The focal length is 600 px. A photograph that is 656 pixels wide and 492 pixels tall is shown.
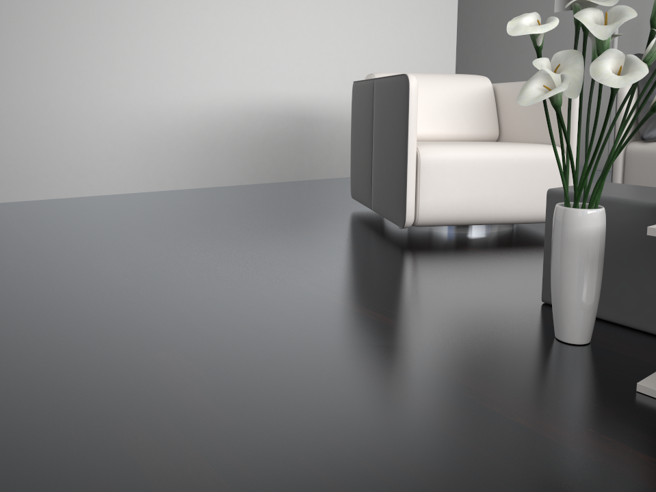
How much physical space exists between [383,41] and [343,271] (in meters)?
3.03

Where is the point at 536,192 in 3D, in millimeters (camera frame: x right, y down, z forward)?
(851, -217, 2447)

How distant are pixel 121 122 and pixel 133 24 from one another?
57cm

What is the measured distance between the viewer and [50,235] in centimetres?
243

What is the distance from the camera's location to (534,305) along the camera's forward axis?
1660mm

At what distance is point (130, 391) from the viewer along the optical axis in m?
1.15

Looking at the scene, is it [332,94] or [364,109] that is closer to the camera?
[364,109]

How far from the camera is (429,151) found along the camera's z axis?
233 centimetres

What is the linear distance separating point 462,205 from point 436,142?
319 mm

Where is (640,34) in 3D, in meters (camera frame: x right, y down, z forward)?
(2.74, -1.84, 5.07)

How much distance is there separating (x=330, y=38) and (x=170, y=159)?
1466mm

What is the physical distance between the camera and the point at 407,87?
225 centimetres

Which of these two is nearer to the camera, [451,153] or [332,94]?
[451,153]

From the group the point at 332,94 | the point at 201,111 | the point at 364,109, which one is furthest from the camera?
the point at 332,94

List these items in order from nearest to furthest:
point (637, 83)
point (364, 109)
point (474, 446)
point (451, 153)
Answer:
point (474, 446), point (637, 83), point (451, 153), point (364, 109)

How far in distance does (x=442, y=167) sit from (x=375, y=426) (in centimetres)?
148

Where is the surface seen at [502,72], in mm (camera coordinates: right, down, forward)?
(1872, -1846, 6272)

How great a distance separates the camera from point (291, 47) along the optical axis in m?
4.01

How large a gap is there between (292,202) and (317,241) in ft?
3.21

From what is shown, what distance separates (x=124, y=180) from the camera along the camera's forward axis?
3534 mm

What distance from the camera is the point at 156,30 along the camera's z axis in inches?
136

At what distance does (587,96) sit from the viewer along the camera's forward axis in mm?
5553

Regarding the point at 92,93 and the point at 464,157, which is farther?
the point at 92,93
